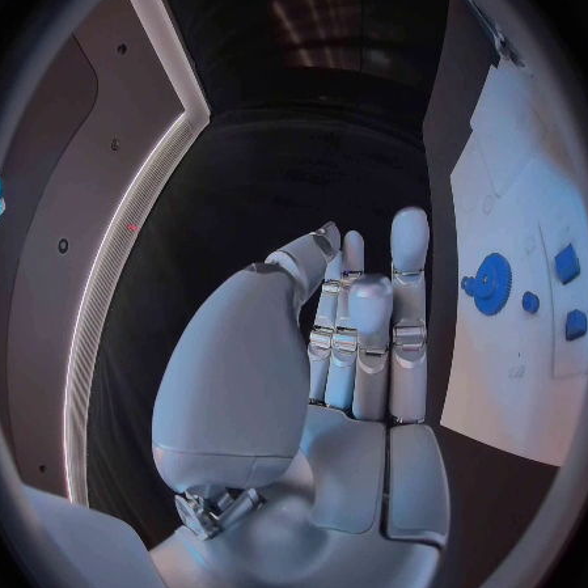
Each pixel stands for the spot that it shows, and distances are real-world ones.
Say how far the spot at <198, 115> is from the spot at <178, 328>. ~57.4in
Say how far the spot at <379, 220> is from the spot at <134, 262>. ~55.2in
Say how far the spot at <366, 144> is from the spot at <143, 183>. ~57.0in
From where the camera stands, is the spot at <366, 144> or the spot at <232, 149> closer? The spot at <366, 144>
Tell me whether the spot at <134, 262> is closer to the camera than the spot at <178, 328>. Return a boolean. False
Check whether the distance from the camera to the spot at <379, 220> is below 34in. Return a boolean. True
What's the range from the camera to the spot at <198, 115>? ~43.7in
